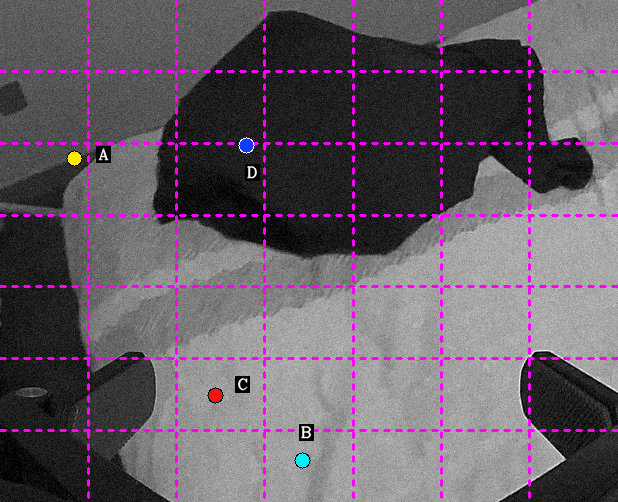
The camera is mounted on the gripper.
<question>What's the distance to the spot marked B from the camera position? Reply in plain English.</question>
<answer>Looks like 42.0 centimeters.</answer>
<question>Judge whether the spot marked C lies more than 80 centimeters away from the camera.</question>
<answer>No.</answer>
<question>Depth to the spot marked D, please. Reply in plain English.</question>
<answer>That's 55.3 centimeters.</answer>
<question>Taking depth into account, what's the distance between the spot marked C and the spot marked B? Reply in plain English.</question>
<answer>9.5 centimeters</answer>
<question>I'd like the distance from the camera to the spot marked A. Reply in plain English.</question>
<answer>It's roughly 152.4 centimeters from the lens.</answer>
